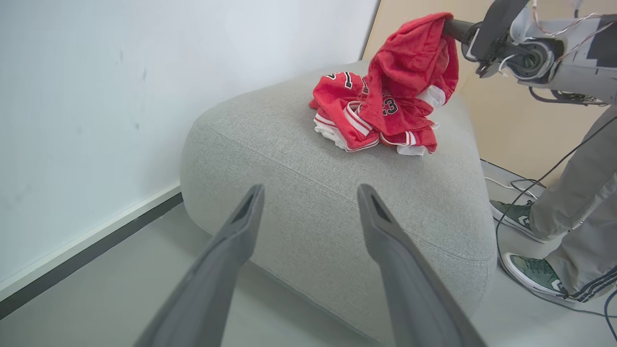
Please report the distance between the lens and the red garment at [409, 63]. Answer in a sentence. The range from the camera to the red garment at [409, 63] is 311 millimetres.
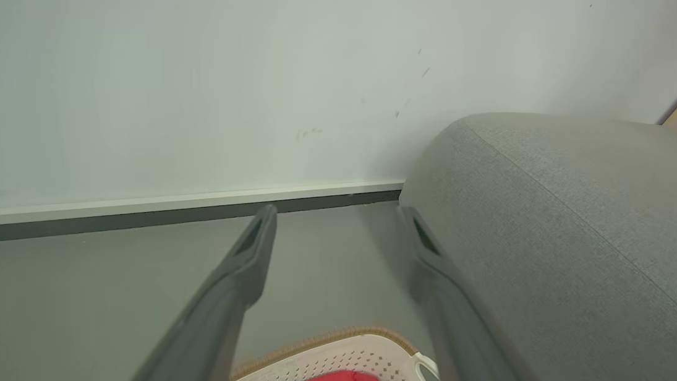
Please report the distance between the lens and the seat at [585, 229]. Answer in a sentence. The range from the camera to the seat at [585, 229] is 352 millimetres.
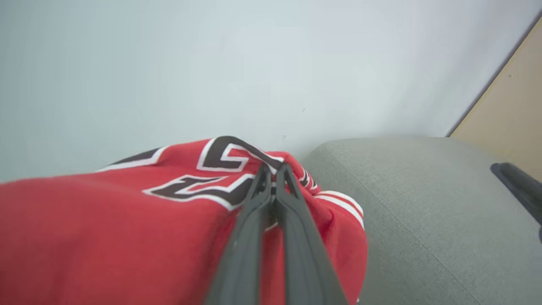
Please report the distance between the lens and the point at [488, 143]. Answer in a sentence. The range from the camera to the point at [488, 143] is 1143 millimetres.
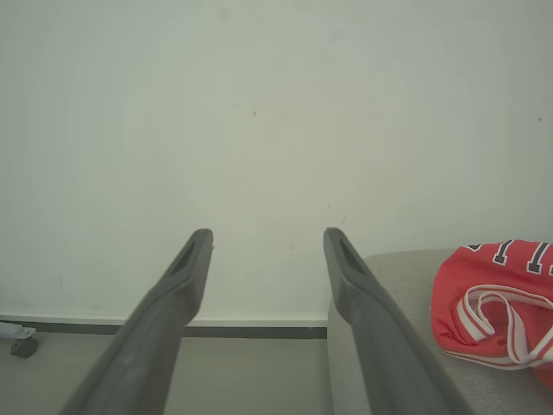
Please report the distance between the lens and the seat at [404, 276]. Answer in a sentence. The range from the camera to the seat at [404, 276] is 416 millimetres.
